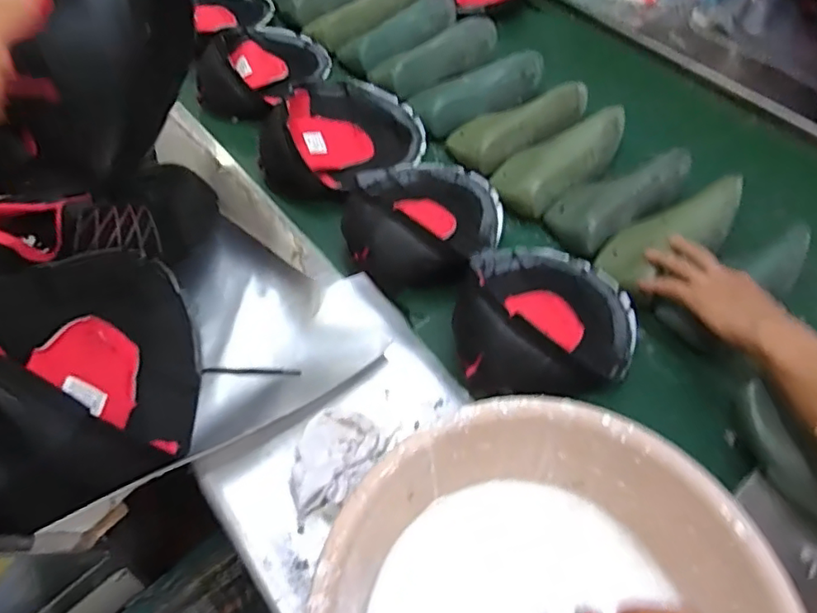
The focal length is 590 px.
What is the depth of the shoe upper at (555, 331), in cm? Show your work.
Endpoints: (452, 322), (637, 322)
Real size ~ 20.5 cm
Size in pixels = 637 - 452 = 185 px
Distance = focal length * real size / size in pixels = 590 * 20.5 / 185 = 65.4 cm
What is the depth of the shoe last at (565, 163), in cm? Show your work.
Endpoints: (502, 202), (625, 112)
Real size ~ 22.2 cm
Size in pixels = sqrt((625 - 502)**2 + (202 - 112)**2) = 152 px
Distance = focal length * real size / size in pixels = 590 * 22.2 / 152 = 86.2 cm
